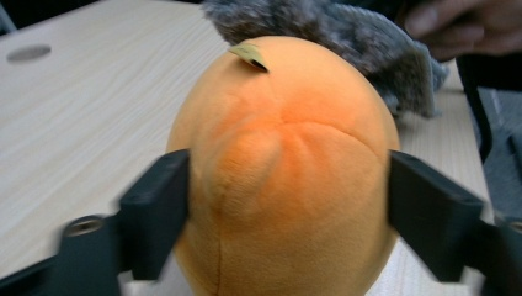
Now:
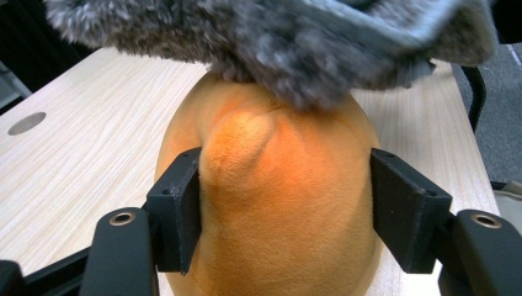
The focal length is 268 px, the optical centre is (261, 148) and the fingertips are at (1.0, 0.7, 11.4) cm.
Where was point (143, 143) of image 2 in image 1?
[160, 99]
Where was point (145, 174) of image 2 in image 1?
[161, 130]
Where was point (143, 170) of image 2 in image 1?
[158, 126]
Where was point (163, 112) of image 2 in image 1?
[183, 74]
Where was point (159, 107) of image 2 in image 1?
[179, 68]
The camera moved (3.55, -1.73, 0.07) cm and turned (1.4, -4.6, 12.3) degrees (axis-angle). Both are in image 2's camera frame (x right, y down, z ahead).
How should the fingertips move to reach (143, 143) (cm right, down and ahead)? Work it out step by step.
Match in image 1: (160, 99)
Lens distortion: small
With the camera's turn undone = (160, 99) rotated by (-1.4, 4.6, -12.3) degrees = (177, 127)
Shift in x = 177 - 143 = 34 px
Pixels from centre = 177 - 261 = -84 px
Depth = (focal length · move right - pixels from centre · move ahead) / shift = (268 · 3.55 - (-84) · 0.07) / 34 = (951.4 - (-5.88)) / 34 = 957.28 / 34 = 28.2 cm
Right of the camera = (x - centre x) · depth / focal length = (143 - 261) · 28.2 / 268 = -12.4 cm
Down from the camera = (y - centre y) · depth / focal length = (143 - 148) · 28.2 / 268 = -0.5 cm
Offset = (right, down, depth) - fingertips = (-12.4, -0.5, 28.2) - (1.0, 0.7, 11.4) = (-13.4, -1.2, 16.8) cm
If I closed now, would that point be between the fingertips? no
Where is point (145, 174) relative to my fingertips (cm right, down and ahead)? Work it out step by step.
Match in image 1: (161, 130)
Lens distortion: small
With the camera's turn undone = (161, 130) rotated by (-1.4, 4.6, -12.3) degrees = (184, 156)
Shift in x = 184 - 145 = 39 px
Pixels from centre = 184 - 261 = -77 px
Depth = (focal length · move right - pixels from centre · move ahead) / shift = (268 · 3.55 - (-77) · 0.07) / 39 = (951.4 - (-5.39)) / 39 = 956.79 / 39 = 24.5 cm
Right of the camera = (x - centre x) · depth / focal length = (145 - 261) · 24.5 / 268 = -10.6 cm
Down from the camera = (y - centre y) · depth / focal length = (174 - 148) · 24.5 / 268 = 2.4 cm
Offset = (right, down, depth) - fingertips = (-10.6, 2.4, 24.5) - (1.0, 0.7, 11.4) = (-11.6, 1.7, 13.1) cm
If I closed now, would that point be between the fingertips? no
